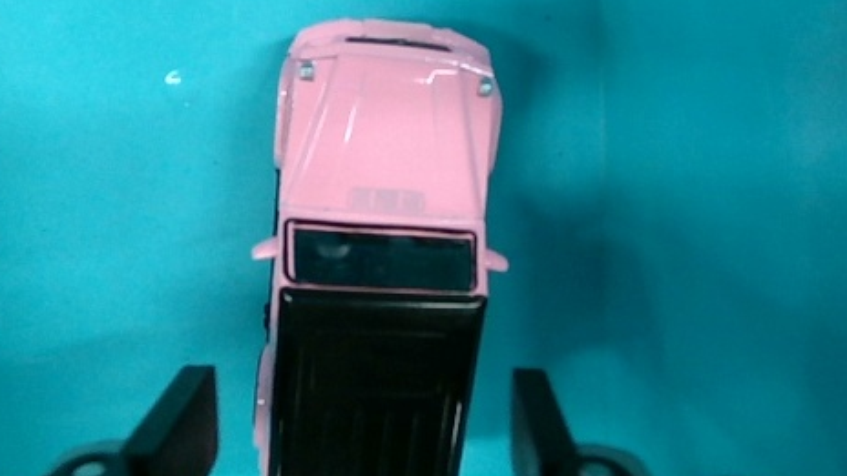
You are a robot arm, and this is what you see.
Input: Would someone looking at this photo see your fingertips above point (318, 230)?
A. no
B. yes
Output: A
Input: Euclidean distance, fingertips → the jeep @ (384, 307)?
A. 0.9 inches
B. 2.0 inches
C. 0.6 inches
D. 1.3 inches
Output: D
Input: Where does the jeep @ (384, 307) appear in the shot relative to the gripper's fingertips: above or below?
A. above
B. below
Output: A
